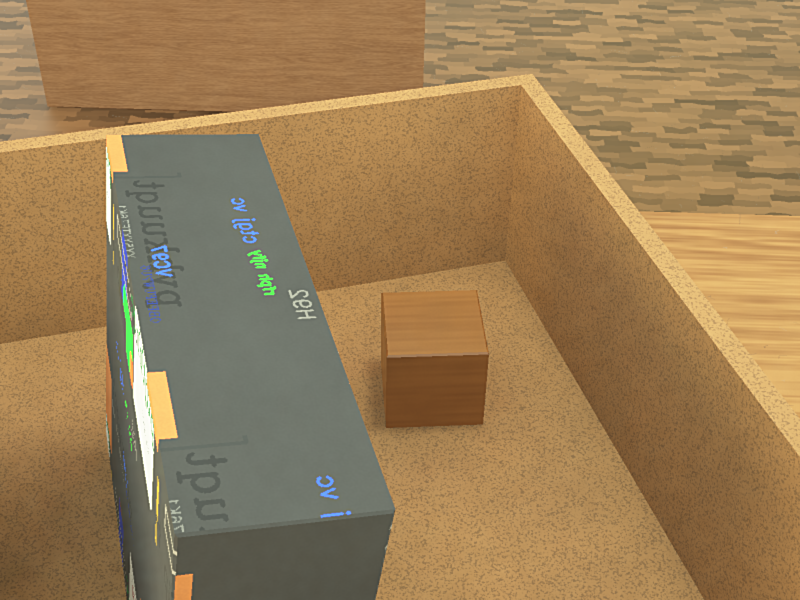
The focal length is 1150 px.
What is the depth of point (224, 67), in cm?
238.2
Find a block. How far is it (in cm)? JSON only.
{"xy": [433, 358], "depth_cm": 54.7}
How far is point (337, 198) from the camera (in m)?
0.623
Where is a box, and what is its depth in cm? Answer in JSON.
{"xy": [228, 388], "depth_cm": 35.4}
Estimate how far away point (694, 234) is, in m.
0.713
